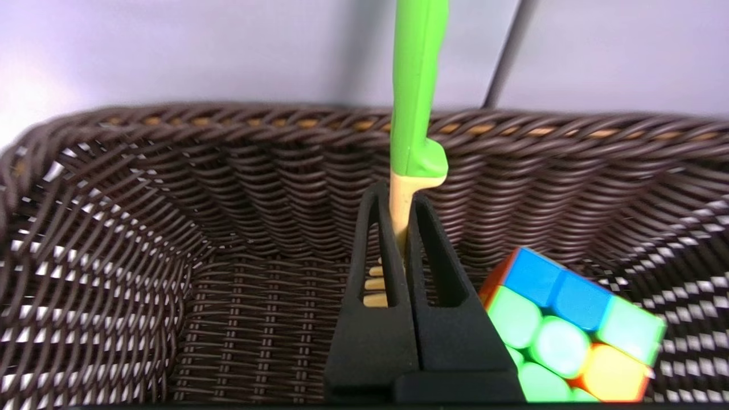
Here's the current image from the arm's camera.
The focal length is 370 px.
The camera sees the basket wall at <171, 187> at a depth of 0.165 m.
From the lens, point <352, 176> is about 0.151 m away.
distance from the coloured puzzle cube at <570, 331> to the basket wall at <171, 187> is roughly 0.175 m
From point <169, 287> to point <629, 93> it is 0.223 m.
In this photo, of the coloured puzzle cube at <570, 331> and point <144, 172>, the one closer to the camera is the coloured puzzle cube at <570, 331>.
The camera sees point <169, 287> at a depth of 0.194 m.
